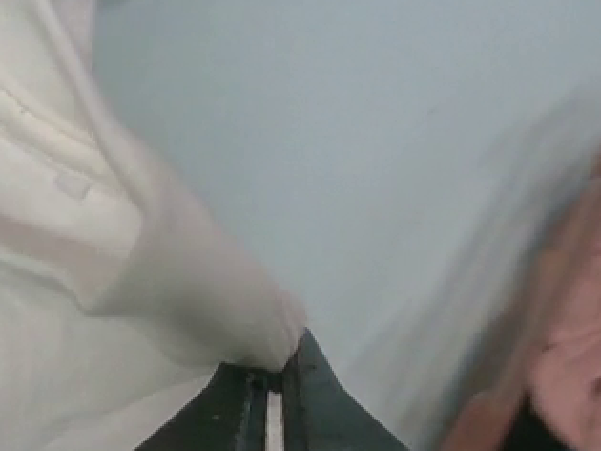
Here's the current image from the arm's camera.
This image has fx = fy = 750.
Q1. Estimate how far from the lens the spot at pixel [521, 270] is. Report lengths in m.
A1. 0.515m

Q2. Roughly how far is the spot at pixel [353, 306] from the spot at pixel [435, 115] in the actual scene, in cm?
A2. 15.2cm

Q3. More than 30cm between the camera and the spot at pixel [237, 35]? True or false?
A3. true

